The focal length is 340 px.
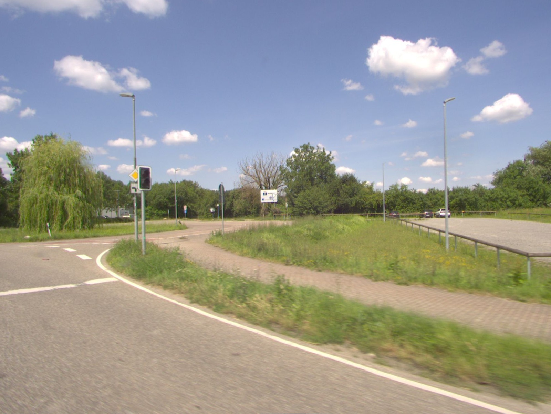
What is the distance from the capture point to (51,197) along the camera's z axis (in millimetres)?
32815

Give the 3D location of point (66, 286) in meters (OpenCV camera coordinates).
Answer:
(-4.46, 1.64, 7.50)

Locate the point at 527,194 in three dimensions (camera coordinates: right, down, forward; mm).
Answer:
(46399, -2328, 59766)

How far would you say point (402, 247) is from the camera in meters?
20.5

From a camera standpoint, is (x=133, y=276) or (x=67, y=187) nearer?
(x=133, y=276)

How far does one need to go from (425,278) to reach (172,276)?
5736 millimetres

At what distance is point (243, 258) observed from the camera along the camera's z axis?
40.5 ft

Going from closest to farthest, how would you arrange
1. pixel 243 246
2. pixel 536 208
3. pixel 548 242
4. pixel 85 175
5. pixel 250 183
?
pixel 243 246 → pixel 548 242 → pixel 85 175 → pixel 536 208 → pixel 250 183

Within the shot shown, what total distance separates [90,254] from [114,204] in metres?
72.2

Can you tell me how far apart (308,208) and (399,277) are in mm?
34622

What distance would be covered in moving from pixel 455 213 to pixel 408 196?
8981mm

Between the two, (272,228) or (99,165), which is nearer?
(272,228)

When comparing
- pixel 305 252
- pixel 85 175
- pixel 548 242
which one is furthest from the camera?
pixel 85 175

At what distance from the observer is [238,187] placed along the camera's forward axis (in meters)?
77.0

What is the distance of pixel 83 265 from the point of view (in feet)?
34.2

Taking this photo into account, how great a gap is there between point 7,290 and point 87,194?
3257 cm

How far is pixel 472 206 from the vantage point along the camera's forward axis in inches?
2350

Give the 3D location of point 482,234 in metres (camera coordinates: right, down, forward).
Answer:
(17.41, 2.17, 27.32)

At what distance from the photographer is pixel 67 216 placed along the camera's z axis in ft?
112

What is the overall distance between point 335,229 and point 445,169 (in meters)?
11.9

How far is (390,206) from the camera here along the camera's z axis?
208 feet

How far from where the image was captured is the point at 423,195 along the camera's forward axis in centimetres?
6248

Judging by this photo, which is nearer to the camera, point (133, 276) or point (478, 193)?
point (133, 276)
